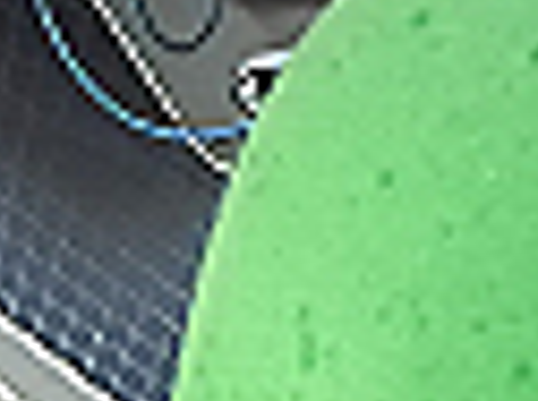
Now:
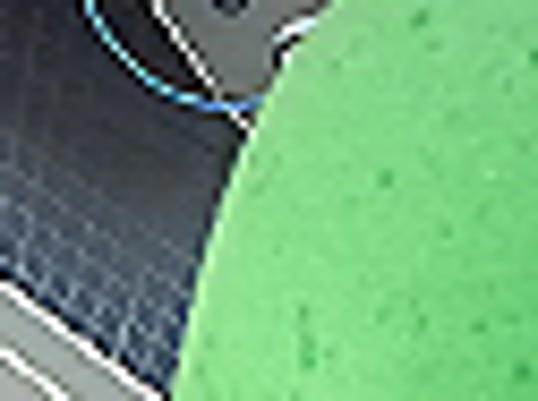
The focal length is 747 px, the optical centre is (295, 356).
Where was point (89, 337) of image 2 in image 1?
[62, 354]
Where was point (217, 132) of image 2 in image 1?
[184, 162]
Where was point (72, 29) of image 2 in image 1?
[42, 53]
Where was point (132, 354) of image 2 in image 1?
[105, 370]
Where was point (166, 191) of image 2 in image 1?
[138, 211]
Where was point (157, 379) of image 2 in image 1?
[126, 397]
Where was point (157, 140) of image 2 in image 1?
[130, 161]
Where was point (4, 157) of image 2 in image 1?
out of view
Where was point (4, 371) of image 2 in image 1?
out of view
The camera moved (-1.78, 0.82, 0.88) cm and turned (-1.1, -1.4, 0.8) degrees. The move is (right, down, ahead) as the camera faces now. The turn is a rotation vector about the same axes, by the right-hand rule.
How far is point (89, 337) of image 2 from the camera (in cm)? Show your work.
Match in image 1: (62, 354)
Lens distortion: small
Corrected for the turn = (62, 354) rotated by (1.1, 1.4, -0.8) degrees = (82, 343)
Parallax in x = 82 - 89 = -7 px, too small to triangulate
Estimated depth ~ 111.4 cm
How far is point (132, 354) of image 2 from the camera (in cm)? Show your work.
Match in image 1: (105, 370)
Lens distortion: small
Corrected for the turn = (105, 370) rotated by (1.1, 1.4, -0.8) degrees = (124, 358)
Parallax in x = 124 - 132 = -8 px, too small to triangulate
Estimated depth ~ 108.6 cm
